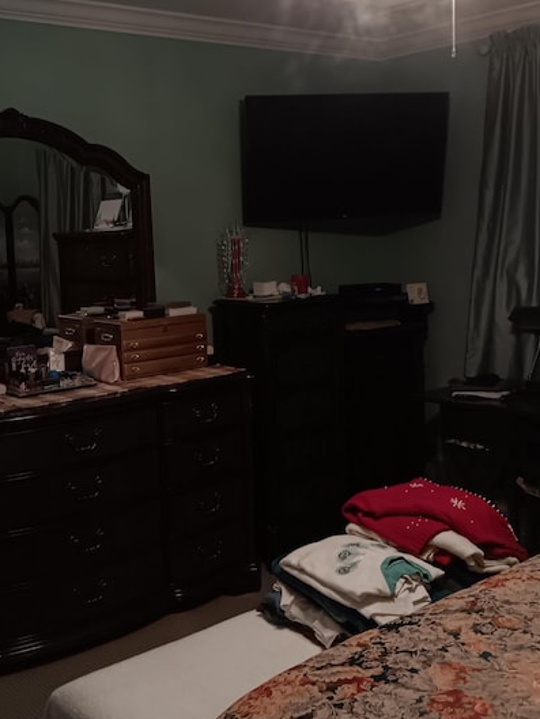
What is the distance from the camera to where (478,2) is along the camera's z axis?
3.85 meters

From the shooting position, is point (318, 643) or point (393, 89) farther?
point (393, 89)

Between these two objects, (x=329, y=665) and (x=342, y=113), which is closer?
(x=329, y=665)

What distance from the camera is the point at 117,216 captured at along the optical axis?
360 cm

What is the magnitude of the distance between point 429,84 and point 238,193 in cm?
119

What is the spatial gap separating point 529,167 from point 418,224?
28.4 inches

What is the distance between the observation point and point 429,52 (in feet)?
14.6

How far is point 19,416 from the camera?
287cm

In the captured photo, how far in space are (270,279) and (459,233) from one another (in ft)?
3.31

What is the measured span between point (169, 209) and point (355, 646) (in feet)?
8.31

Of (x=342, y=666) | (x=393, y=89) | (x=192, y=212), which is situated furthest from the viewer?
(x=393, y=89)

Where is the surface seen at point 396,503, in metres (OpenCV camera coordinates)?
(0.34, 0.39, 2.41)

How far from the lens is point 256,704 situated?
5.06 ft

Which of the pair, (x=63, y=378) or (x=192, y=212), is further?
(x=192, y=212)

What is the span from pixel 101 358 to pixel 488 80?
7.51 ft

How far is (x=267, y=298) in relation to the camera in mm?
3897

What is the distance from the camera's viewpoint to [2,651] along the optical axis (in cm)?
294

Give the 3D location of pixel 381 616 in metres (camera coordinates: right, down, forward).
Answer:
(0.26, 0.61, 2.09)

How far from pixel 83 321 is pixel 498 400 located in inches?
71.6

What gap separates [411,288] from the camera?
4522 millimetres

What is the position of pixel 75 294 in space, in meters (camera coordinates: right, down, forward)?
(-0.79, -0.27, 3.51)

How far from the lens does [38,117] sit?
3.39 m

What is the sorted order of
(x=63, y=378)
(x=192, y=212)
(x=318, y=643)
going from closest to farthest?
(x=318, y=643), (x=63, y=378), (x=192, y=212)
